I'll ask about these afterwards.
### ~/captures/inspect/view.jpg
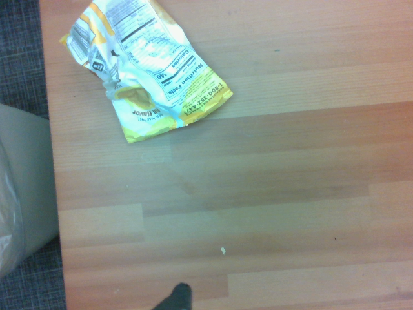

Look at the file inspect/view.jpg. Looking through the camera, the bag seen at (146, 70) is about 41 cm away.
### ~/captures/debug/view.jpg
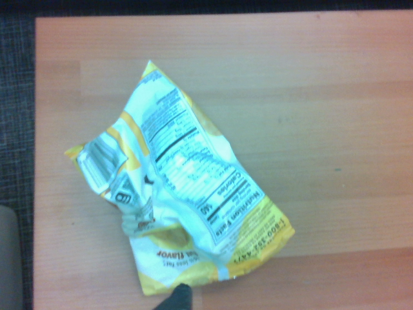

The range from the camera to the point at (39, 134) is 34 cm.
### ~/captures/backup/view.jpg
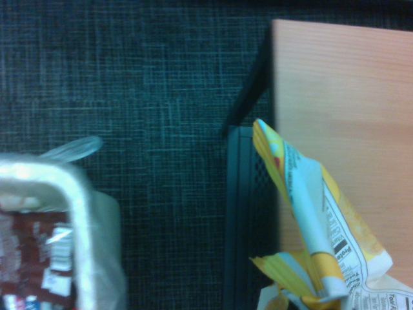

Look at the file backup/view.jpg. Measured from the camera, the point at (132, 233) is 75 cm away.
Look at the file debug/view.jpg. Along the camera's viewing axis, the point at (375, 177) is 37 cm out.
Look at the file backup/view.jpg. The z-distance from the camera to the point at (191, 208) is 76 cm.
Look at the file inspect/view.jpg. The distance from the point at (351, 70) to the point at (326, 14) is 7 cm.
